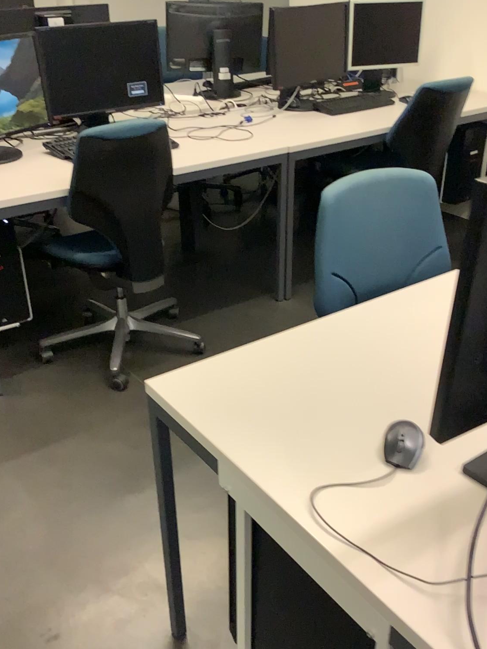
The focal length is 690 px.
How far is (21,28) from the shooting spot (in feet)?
10.5

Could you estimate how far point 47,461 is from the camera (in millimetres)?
2283

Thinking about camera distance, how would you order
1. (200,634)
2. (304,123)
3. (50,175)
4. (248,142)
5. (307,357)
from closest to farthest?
1. (307,357)
2. (200,634)
3. (50,175)
4. (248,142)
5. (304,123)

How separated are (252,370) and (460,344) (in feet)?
1.95

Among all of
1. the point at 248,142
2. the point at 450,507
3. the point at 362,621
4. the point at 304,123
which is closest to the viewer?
the point at 362,621

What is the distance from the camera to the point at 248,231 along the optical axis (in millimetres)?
4144

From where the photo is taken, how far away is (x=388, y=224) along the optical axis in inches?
71.7

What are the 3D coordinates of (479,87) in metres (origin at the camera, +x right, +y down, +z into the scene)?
(1.34, -1.34, 3.94)

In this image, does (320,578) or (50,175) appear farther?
(50,175)

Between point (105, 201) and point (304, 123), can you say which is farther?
point (304, 123)

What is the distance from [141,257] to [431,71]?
2.53 metres

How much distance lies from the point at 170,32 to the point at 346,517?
3.48 m

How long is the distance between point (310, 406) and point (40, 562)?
105 cm

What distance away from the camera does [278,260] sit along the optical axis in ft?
10.4

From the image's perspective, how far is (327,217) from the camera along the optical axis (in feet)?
5.63

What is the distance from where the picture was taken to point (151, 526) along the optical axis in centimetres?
201

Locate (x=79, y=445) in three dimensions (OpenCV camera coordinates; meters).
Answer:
(-0.56, 0.41, 2.36)

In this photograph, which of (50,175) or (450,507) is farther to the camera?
(50,175)

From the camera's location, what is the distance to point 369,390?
1.31m

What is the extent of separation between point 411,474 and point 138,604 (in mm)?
973

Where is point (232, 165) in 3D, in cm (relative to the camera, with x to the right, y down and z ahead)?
(-4, -65, 286)

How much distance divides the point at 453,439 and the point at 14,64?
7.88 feet

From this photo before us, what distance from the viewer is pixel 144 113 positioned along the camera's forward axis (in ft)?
10.7
